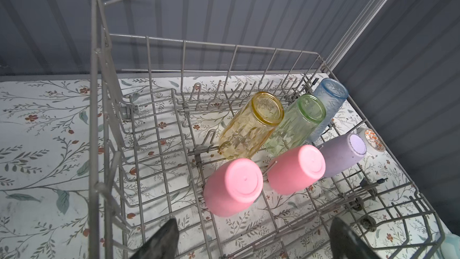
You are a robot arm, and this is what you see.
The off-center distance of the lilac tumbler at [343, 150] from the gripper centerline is 19cm right.
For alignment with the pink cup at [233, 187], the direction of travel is left.
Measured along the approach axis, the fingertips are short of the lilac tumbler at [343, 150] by 25cm.
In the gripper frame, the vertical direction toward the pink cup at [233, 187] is down.
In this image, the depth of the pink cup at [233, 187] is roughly 24cm.
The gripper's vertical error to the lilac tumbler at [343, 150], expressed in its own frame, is 12cm down.
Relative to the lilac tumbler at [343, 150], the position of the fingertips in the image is lower.
